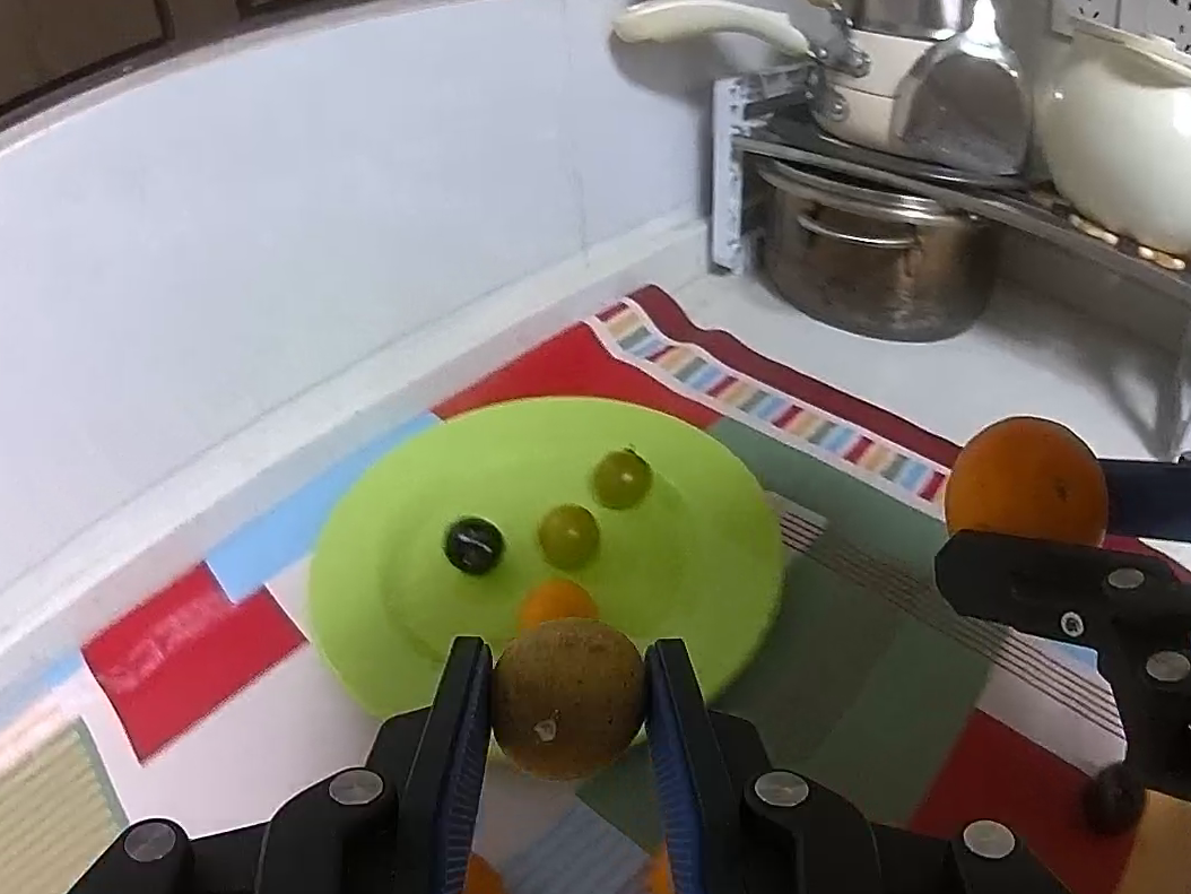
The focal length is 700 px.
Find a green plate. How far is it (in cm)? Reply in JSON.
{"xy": [721, 506], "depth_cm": 32.7}
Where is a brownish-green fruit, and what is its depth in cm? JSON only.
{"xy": [568, 699], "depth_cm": 10.1}
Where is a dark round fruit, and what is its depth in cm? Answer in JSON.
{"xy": [1116, 800], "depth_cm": 18.1}
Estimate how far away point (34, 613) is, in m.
0.27
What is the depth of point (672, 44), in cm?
42.2
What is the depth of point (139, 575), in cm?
30.1
